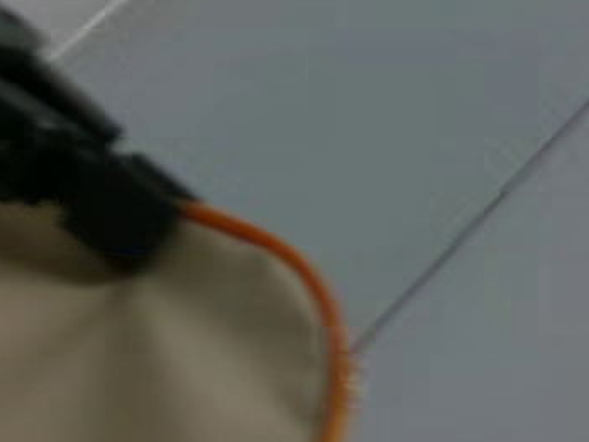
Find the distance between the point at column 200, row 139 and the point at column 166, row 11. Answer in mm. 145
Find the distance between the point at column 525, row 315 and the point at column 447, row 243. Answer in mm. 69
Find the distance between the point at column 452, row 77 and the point at column 400, row 293. Answer in mm. 163
Guess how far the point at column 525, row 315 is from the lens. Answer in mm. 606
Less than 350 mm between the lens and the point at column 166, row 11? no
the point at column 400, row 293 further from lens than the point at column 200, row 139 no
